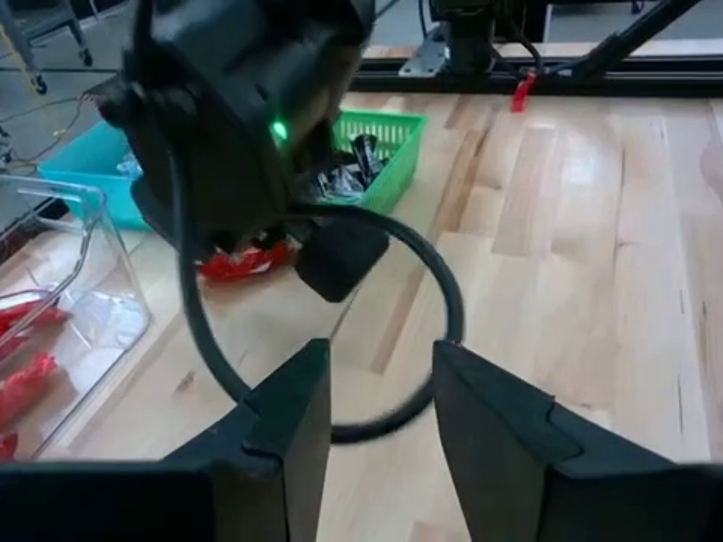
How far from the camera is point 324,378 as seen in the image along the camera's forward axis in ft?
0.282

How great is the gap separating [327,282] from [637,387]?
0.190 metres

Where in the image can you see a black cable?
(455, 303)

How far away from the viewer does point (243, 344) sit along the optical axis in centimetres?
34.7

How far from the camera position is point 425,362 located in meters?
0.318

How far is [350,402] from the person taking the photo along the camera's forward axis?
0.302 m

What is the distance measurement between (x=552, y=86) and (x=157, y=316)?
0.503 meters

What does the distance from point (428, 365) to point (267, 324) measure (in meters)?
0.122

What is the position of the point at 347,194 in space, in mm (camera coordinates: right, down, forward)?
(-12, -59, 381)

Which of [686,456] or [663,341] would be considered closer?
[686,456]

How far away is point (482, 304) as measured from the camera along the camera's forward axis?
0.351 metres

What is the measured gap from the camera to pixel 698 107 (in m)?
0.525

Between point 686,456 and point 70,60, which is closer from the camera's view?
point 686,456

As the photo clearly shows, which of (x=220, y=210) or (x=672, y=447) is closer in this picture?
(x=220, y=210)

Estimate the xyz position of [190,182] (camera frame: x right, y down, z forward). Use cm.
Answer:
(-6.4, -3.3, 18.1)

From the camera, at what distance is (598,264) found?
36.8cm

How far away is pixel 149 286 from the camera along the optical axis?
408 mm

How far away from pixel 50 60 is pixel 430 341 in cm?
499.8
